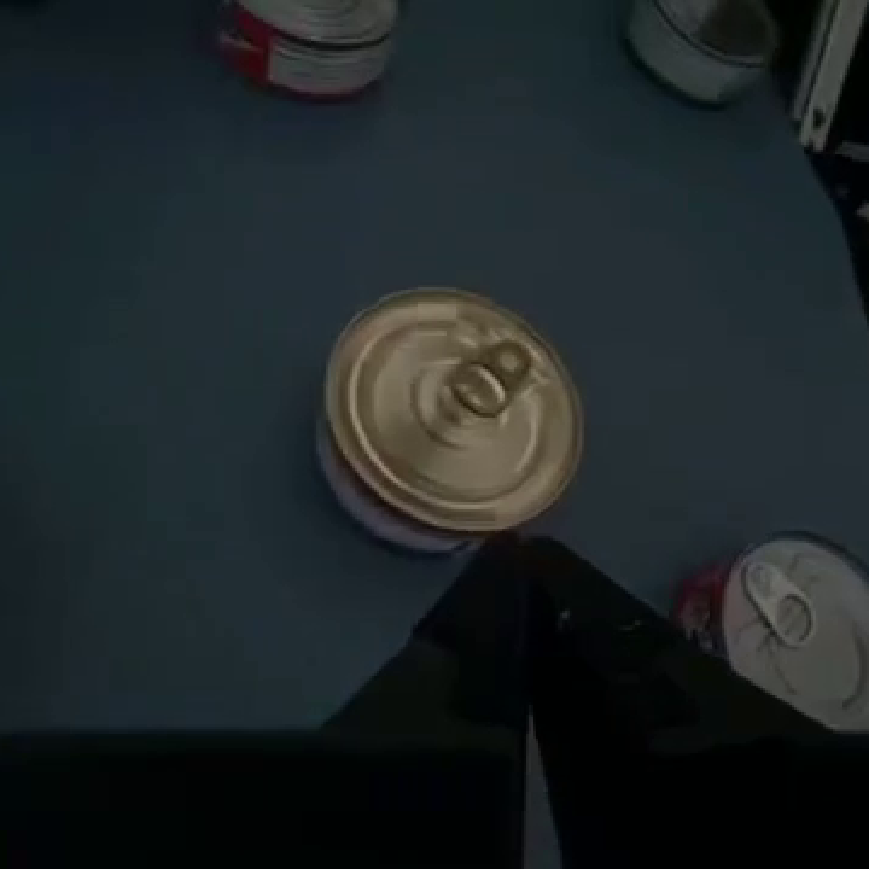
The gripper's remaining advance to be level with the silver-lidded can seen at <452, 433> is 13 centimeters.
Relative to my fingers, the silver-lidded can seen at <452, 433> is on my left.
